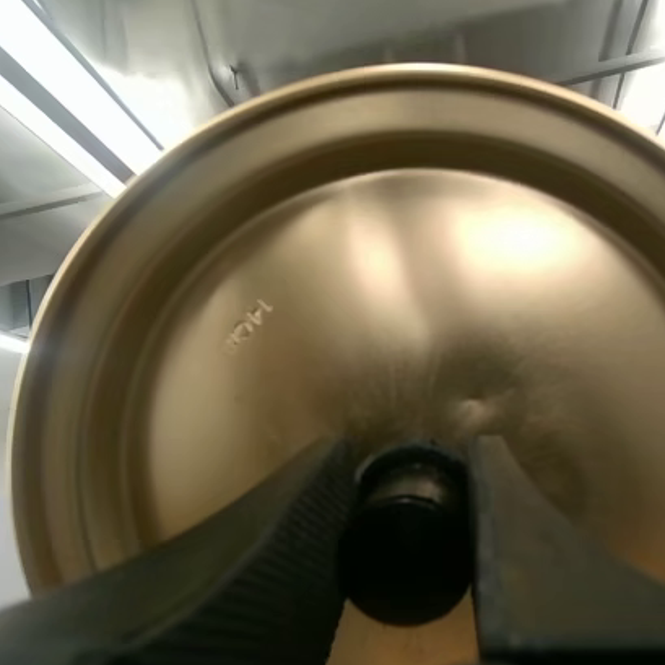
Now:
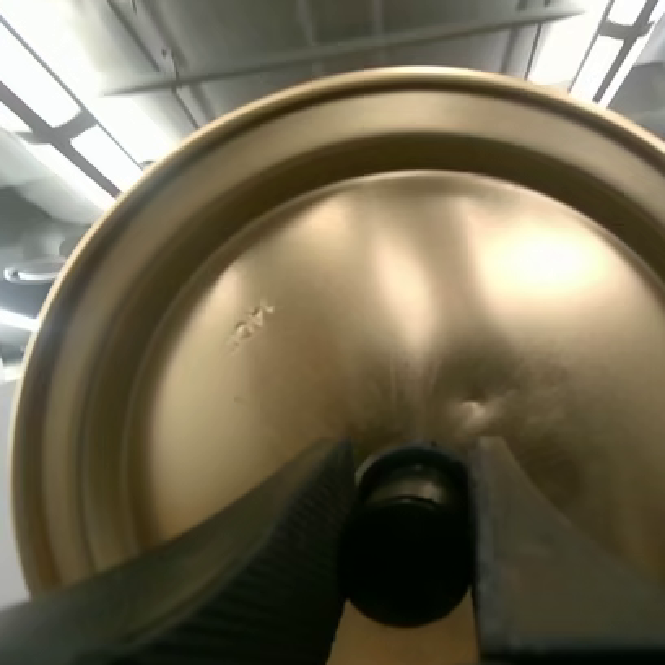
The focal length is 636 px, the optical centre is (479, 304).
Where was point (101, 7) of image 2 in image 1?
[208, 88]
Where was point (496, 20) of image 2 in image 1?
[578, 72]
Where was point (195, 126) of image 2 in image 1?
hidden
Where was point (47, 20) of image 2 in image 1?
[161, 101]
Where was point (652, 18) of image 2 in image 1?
out of view
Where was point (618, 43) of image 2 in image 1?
out of view
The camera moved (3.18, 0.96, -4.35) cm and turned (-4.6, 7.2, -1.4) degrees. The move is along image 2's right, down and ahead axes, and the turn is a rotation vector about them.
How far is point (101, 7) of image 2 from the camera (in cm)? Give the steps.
Match in image 1: (208, 88)
Lens distortion: small
Corrected for the turn = (208, 88) rotated by (4.6, -7.2, 1.4) degrees = (103, 4)
Disparity in y = 4 − 7 = -3 px, too small to triangulate
Estimated depth ≈ 175.0 cm
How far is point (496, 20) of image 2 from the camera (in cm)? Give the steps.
Match in image 1: (578, 72)
Lens distortion: small
Corrected for the turn = (578, 72) rotated by (4.6, -7.2, 1.4) degrees = (506, 17)
Disparity in x = 506 − 496 = 10 px
Pixels from centre = 506 − 479 = 27 px
Depth = (focal length × move right − pixels from centre × move ahead) ÷ disparity = (636 × 3.18 − 27 × (-4.35)) ÷ 10 = (2022.48 − (-117.45)) ÷ 10 = 2139.93 ÷ 10 = 214.0 cm
